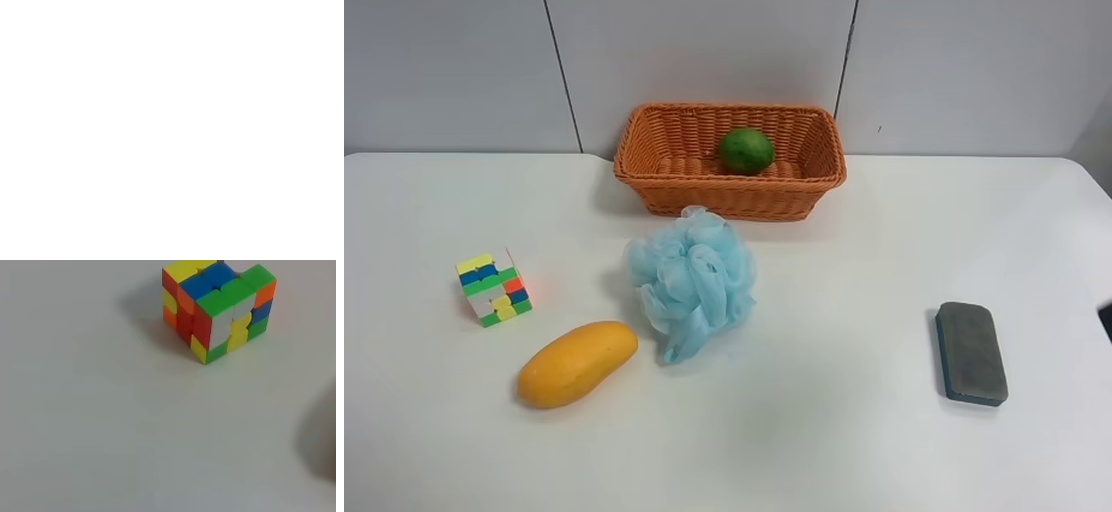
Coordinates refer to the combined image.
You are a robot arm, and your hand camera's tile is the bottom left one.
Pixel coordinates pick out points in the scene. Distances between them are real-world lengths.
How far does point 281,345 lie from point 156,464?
100mm

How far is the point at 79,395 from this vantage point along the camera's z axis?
1.148 ft

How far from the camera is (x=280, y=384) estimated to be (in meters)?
0.34

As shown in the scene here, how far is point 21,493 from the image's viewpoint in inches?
12.58

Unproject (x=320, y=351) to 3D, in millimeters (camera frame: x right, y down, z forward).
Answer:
(86, -20, 343)

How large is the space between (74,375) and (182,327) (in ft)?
0.24

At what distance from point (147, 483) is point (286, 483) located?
2.87 inches

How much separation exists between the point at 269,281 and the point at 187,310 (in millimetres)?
45

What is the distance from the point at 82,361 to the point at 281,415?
12.3 cm

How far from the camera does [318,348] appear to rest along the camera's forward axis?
0.34 m

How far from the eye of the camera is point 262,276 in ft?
1.02

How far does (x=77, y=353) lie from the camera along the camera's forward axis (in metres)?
0.36

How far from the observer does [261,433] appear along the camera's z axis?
12.89 inches

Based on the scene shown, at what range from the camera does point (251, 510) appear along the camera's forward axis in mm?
309

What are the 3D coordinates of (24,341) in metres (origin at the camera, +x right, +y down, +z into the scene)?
(-0.091, -0.028, 0.371)

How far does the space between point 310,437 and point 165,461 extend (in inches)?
3.09

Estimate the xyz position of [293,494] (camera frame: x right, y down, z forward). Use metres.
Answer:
(0.064, 0.055, 0.311)

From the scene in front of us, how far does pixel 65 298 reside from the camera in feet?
1.25
